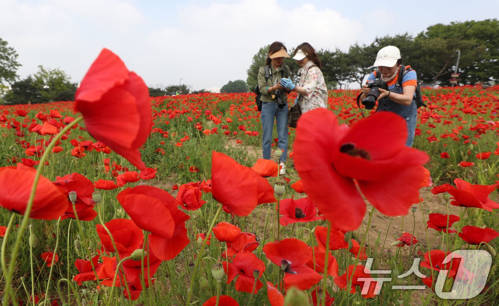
Of the woman wearing white bucket hat at (396,87) and the person holding camera at (274,101), nearest the camera position is the woman wearing white bucket hat.
Seen from the camera, the woman in floral blouse at (308,79) lies at a depth of 3.68m.
Looking through the camera, the black dslr camera at (374,92) is about 2.75m away.
From the black dslr camera at (374,92) to the woman in floral blouse at (308,79) it is 1.07m.
As the crow flies, the person holding camera at (274,101) to the woman wearing white bucket hat at (396,87) is 1.48m.
The z-distance from the camera to the spot at (122,98) is 0.84m.
Straight-line distance, the spot at (122,98) to the spot at (370,131): 0.69m.
